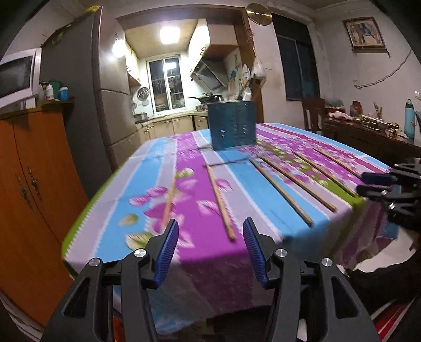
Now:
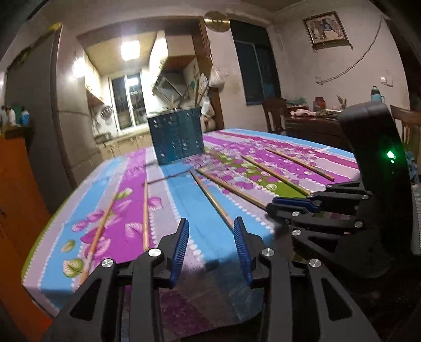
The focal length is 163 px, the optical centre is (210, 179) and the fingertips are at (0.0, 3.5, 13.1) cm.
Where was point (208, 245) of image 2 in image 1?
[284, 224]
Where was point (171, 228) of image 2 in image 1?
[247, 208]
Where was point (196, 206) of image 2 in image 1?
[265, 191]
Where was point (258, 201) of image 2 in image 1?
[317, 194]
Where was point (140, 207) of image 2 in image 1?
[209, 187]
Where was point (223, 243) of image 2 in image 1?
[294, 223]
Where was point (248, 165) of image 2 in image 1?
[300, 161]
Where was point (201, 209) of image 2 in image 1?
[270, 195]
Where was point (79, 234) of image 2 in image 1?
[140, 208]
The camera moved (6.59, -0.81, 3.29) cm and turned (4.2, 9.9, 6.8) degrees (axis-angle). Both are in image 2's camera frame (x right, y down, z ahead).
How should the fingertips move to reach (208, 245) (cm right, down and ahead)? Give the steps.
In image 1: (284, 224)
Lens distortion: too large to triangulate
Depth by eye ≈ 15.7 cm
Right of the camera ≈ -0.2 cm
Down from the camera ≈ 6.7 cm
Offset = (right, down, depth) - fingertips = (-0.2, 6.7, 15.7) - (0.0, 3.5, 13.1) = (-0.2, 3.2, 2.6) cm
Would closing now pinch that exact spot? no
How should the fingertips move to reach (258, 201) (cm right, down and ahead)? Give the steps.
In image 1: (317, 194)
Lens distortion: too large to triangulate
Depth by eye ≈ 21.0 cm
Right of the camera ≈ 6.5 cm
Down from the camera ≈ 3.0 cm
Offset = (right, down, depth) - fingertips = (6.5, 3.0, 21.0) - (0.0, 3.5, 13.1) = (6.5, -0.5, 7.9) cm
Would closing now pinch that exact spot? no
